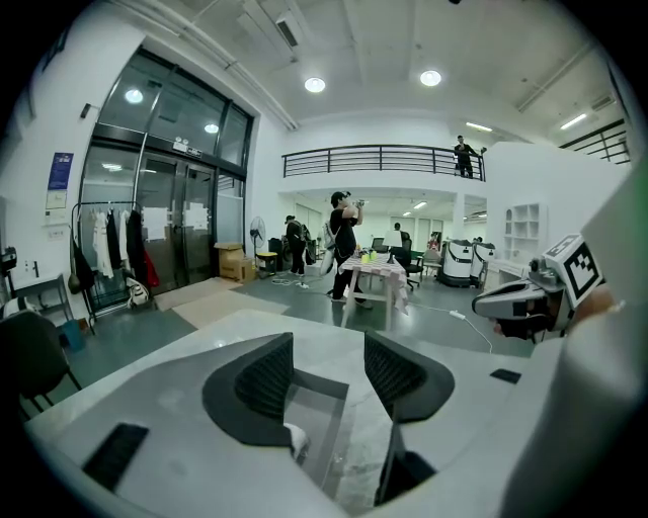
Q1. Has pixel 220,212 got more than 5 meters of space between it and the camera?
A: Yes
B: No
A1. B

Q2. Has the box seen at 323,383 got more than 0.4 meters of space between it and the camera?
A: No
B: Yes
A2. A

Q3. Has pixel 347,153 got more than 2.3 meters of space between it and the camera?
A: No
B: Yes
A3. B

Q4. Has pixel 194,219 got more than 1.8 meters of space between it and the camera?
A: No
B: Yes
A4. B

Q5. Has pixel 197,262 got more than 6 meters of space between it and the camera?
A: Yes
B: No
A5. B

